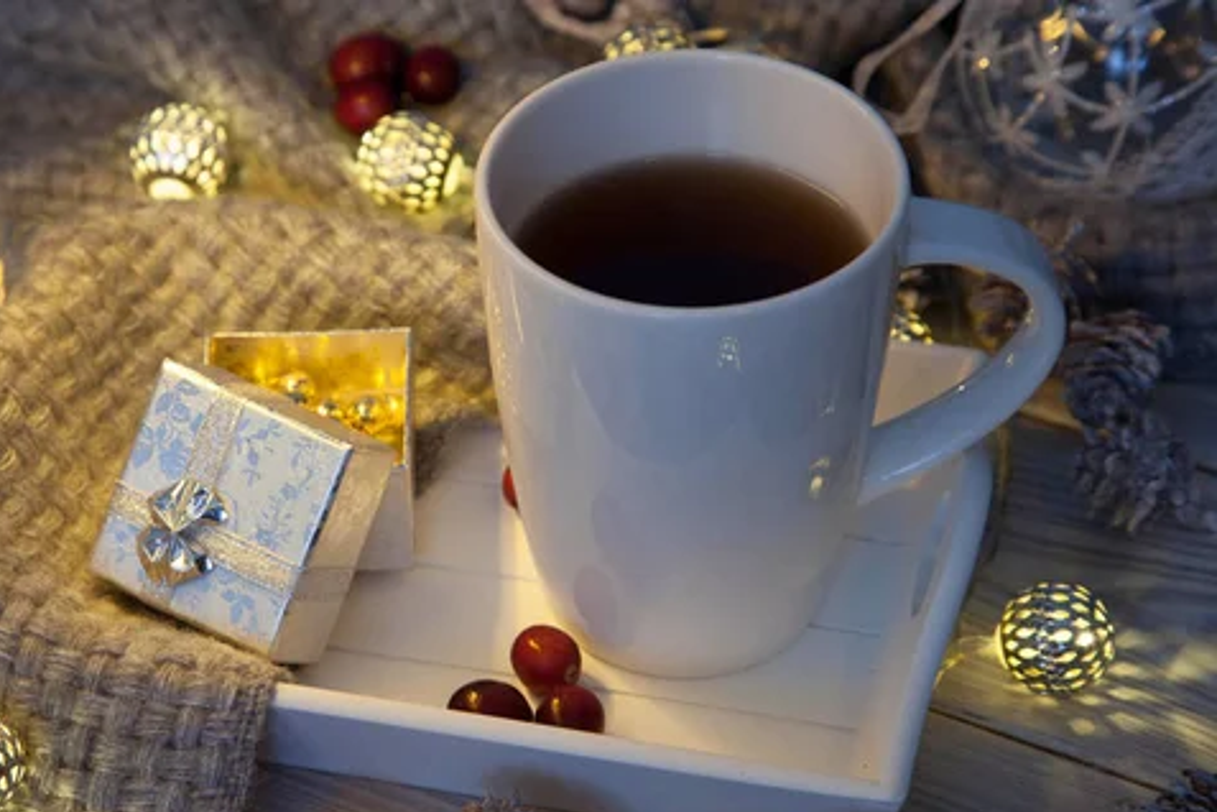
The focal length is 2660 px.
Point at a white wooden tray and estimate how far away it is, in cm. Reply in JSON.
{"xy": [656, 734], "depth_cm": 55.7}
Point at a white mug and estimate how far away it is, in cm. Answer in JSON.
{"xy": [720, 394], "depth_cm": 49.4}
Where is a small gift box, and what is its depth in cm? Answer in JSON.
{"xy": [241, 511], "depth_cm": 55.6}
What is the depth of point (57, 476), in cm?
58.9
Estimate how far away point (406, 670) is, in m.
0.570
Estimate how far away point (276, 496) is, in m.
0.554
